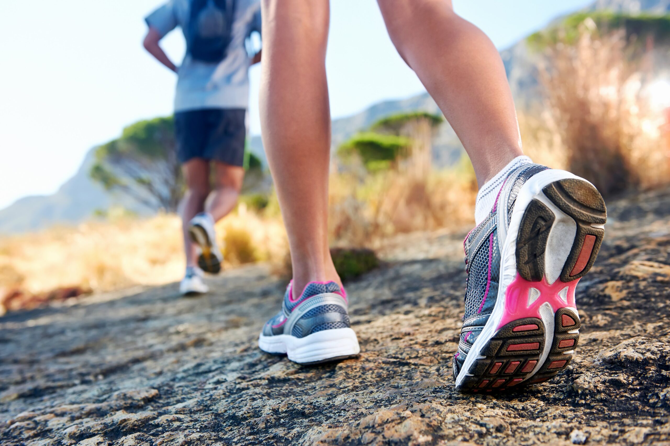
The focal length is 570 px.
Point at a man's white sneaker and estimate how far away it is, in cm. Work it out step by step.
Location: (206, 243)
Edges: (198, 214), (214, 274)
Apparent span = sqrt((214 - 198)^2 + (274 - 214)^2) = 62 px
True span ≈ 21.8 cm
Distance from the camera = focal length * true span / apparent span = 570 * 21.8 / 62 = 200.4 cm
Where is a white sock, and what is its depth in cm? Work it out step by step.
Location: (494, 189)
Edges: (474, 222), (521, 155)
Apparent span = sqrt((521 - 474)^2 + (222 - 155)^2) = 82 px
True span ≈ 9.1 cm
Distance from the camera = focal length * true span / apparent span = 570 * 9.1 / 82 = 63.3 cm
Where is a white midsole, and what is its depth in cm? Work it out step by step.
Location: (510, 265)
Edges: (457, 386), (546, 171)
Apparent span = sqrt((546 - 457)^2 + (386 - 171)^2) = 233 px
True span ≈ 23.1 cm
Distance from the camera = focal length * true span / apparent span = 570 * 23.1 / 233 = 56.5 cm
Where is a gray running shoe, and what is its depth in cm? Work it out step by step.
Location: (527, 279)
Edges: (493, 390), (561, 170)
Apparent span = sqrt((561 - 493)^2 + (390 - 170)^2) = 230 px
True span ≈ 22.8 cm
Distance from the camera = focal length * true span / apparent span = 570 * 22.8 / 230 = 56.5 cm
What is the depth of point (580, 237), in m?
0.545
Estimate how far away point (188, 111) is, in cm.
217.5
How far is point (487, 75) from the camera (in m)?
0.675
